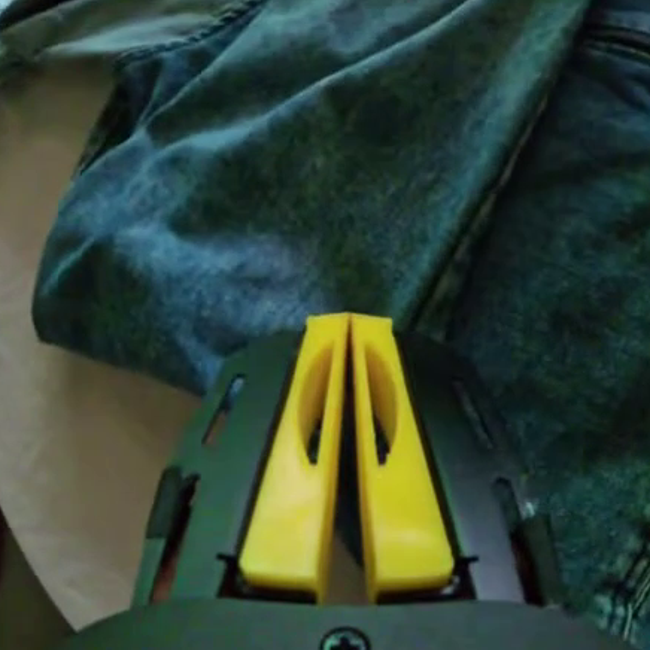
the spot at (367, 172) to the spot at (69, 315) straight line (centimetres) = 15
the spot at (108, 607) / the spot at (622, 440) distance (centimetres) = 29
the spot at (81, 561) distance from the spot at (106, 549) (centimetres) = 3
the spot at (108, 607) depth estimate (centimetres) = 20
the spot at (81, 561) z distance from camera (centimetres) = 21
